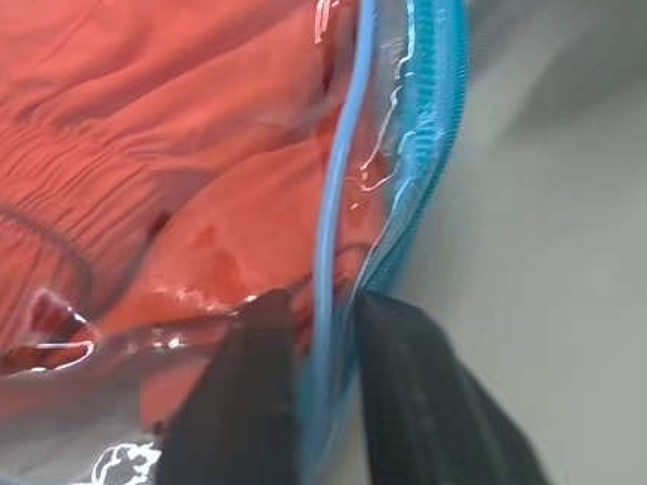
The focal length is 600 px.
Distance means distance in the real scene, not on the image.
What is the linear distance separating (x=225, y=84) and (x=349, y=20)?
3.0 centimetres

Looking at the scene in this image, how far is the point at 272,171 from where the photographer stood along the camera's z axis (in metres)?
0.118

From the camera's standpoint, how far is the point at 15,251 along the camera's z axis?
10.5 centimetres

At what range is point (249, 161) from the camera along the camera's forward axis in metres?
0.120

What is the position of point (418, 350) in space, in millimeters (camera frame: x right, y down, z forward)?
(12, 14, 75)

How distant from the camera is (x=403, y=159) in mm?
118

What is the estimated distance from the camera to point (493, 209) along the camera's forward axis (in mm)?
161

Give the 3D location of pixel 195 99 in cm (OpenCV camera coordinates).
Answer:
(-2.7, -3.0, 12.5)

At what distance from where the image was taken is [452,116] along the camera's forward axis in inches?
5.18

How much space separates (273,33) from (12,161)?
6.2 centimetres

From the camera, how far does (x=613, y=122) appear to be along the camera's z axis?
0.179 metres

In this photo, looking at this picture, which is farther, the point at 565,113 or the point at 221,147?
the point at 565,113

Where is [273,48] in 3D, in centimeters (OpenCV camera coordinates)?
(-1.1, -4.2, 13.1)

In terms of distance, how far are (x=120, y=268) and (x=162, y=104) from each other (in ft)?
0.127

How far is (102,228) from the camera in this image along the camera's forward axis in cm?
10.9

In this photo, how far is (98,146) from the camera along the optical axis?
11.8 cm

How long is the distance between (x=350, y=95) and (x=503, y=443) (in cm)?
7.6

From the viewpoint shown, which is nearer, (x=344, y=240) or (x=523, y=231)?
(x=344, y=240)

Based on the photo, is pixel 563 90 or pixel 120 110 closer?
pixel 120 110
